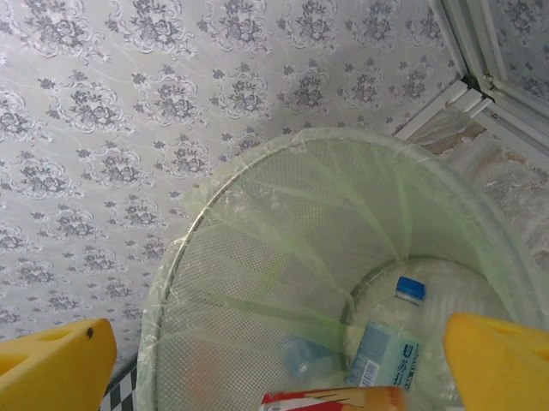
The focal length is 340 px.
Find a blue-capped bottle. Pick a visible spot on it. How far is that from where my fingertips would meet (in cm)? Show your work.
Where the fingertips would meet: at (279, 332), depth ≈ 9.3 cm
Blue-capped bottle: at (386, 359), depth ≈ 36.5 cm
Forward = object depth − fingertip depth = 36.5 − 9.3 = 27.2 cm
Right of the fingertips ≈ 12.1 cm
Down from the fingertips ≈ 13.3 cm
Distance = √(forward² + right² + down²) = √(27.2² + 12.1² + 13.3²) = 32.6 cm
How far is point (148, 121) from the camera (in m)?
0.397
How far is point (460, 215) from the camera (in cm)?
16.8
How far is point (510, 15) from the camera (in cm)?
37.7
